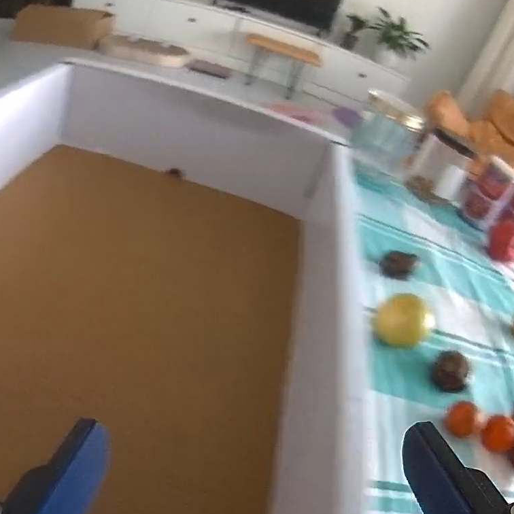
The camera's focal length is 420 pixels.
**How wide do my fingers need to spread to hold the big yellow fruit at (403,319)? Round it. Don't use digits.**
five centimetres

